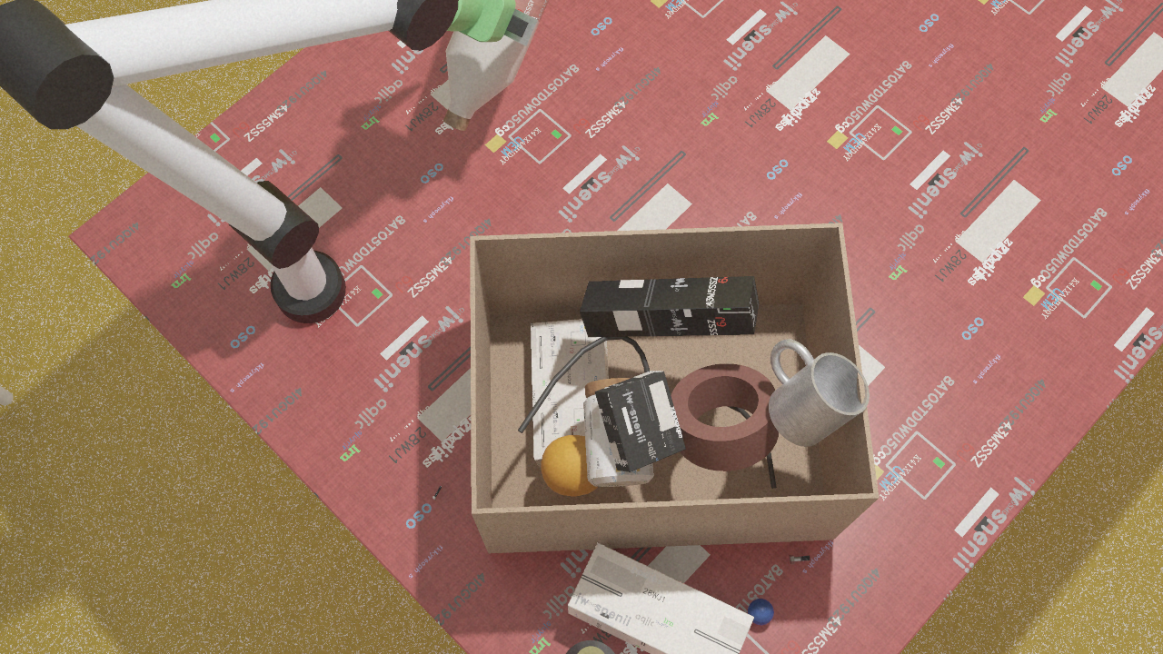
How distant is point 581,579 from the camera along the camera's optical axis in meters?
1.256

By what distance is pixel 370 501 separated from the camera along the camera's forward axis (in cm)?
135.6

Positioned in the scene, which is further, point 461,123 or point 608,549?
point 461,123

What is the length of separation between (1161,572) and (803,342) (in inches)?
44.64

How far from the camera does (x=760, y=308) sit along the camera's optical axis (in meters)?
1.441

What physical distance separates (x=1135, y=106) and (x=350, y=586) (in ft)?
4.928

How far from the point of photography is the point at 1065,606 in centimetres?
209.5

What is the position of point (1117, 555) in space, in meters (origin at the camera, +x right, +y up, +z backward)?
(0.986, -0.421, -2.128)

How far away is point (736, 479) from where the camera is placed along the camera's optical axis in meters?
1.363

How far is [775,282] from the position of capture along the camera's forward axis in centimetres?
137.8

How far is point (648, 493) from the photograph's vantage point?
1.357 meters

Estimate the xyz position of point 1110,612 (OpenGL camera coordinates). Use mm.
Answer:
(957, -517, -2091)

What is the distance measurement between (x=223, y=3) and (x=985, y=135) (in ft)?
3.342

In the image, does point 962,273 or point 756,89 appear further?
point 756,89

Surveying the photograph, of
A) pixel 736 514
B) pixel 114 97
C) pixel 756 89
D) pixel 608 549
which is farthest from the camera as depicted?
pixel 756 89

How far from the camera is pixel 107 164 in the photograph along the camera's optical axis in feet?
7.940

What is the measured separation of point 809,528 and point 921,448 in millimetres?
207
